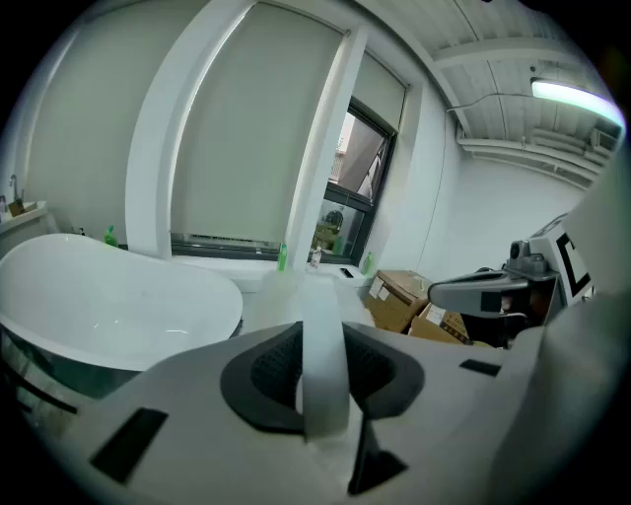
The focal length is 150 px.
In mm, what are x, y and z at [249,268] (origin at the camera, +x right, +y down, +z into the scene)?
(-441, 122, 936)

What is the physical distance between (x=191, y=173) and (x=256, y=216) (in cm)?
45.7

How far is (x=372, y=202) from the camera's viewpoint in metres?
1.35

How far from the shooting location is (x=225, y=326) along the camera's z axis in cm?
44.2

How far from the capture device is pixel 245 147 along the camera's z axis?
0.70m

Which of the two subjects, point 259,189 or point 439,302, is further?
point 259,189

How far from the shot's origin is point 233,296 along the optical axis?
1.830ft

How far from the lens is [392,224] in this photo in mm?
1204

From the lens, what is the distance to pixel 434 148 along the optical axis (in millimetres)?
1121

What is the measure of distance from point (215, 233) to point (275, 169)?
1.752 feet

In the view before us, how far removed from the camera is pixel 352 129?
1.13 meters

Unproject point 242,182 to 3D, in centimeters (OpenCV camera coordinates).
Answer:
(-43.1, -39.2, 76.9)

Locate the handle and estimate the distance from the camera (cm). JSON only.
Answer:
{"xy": [323, 359], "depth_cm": 8.7}

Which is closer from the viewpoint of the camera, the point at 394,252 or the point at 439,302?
the point at 439,302

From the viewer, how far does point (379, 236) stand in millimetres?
1327

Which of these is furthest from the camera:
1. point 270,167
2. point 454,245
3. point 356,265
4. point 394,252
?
point 454,245

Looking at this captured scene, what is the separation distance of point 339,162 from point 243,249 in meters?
1.12

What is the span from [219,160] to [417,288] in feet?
5.40
